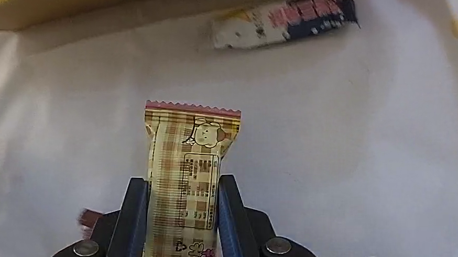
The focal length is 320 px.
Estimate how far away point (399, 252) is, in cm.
11.7
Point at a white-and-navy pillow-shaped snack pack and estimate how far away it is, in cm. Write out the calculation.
Location: (284, 18)
Endpoints: (280, 3), (287, 42)
Apparent size = √((287 − 280)² + (42 − 3)²) = 40 px
Real size ≈ 2.1 cm
Distance from the camera = focal length × real size ÷ apparent size = 320 × 2.1 ÷ 40 = 16.8 cm
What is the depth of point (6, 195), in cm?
20.8
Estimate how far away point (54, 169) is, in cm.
19.8
